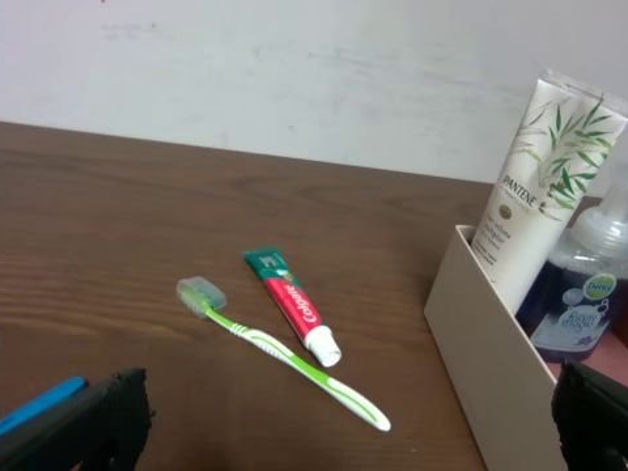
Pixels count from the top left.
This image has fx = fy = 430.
Question: If you compare how far the tube at x=577, y=117 and the toothpaste at x=266, y=261 are from the gripper's fingertips, which one is farther?
Answer: toothpaste

Question: The bottle at x=589, y=281 doesn't move. Which way, right or left, does the toothbrush at x=202, y=296 need to travel in the image to reach it?
Answer: right

Question: To get to the tube at x=577, y=117, does the toothbrush at x=202, y=296 need to travel up or down in the frame?
Answer: up

